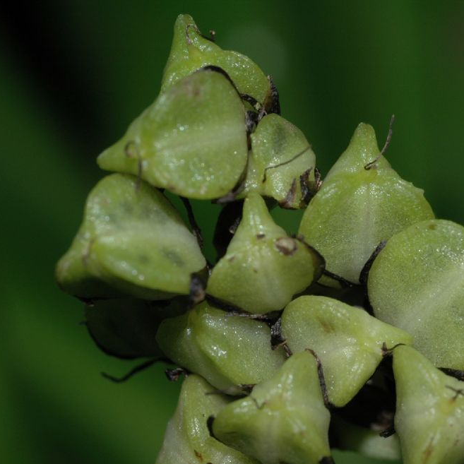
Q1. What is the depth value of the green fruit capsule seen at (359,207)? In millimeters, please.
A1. 112 millimeters

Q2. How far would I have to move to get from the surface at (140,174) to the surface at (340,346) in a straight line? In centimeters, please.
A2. 2.0 centimeters

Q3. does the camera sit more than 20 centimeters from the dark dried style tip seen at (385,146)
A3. No

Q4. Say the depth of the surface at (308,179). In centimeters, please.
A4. 11.4 centimeters

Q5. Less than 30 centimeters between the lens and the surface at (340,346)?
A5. Yes

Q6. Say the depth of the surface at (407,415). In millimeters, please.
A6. 107 millimeters

